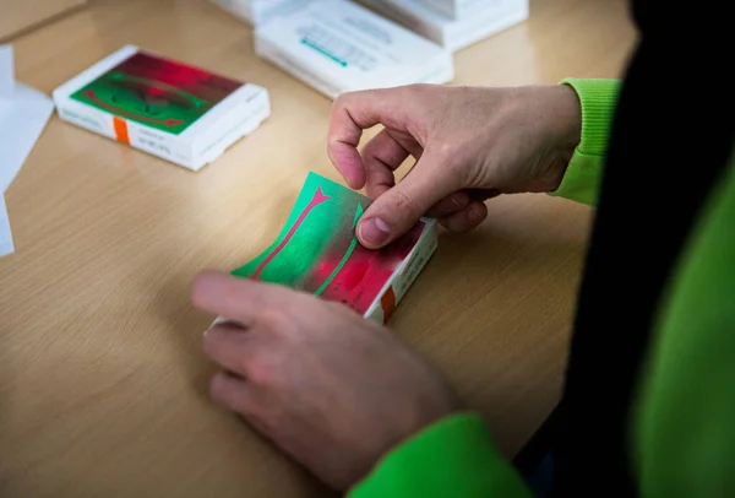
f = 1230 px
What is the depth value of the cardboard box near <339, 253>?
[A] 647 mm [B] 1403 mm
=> [A]
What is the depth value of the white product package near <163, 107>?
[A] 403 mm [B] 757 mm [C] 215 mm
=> [B]
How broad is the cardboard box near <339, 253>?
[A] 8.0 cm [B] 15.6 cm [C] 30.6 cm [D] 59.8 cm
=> [A]
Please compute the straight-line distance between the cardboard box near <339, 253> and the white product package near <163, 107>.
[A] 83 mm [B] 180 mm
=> [B]
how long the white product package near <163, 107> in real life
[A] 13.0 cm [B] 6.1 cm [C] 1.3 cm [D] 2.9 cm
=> [A]
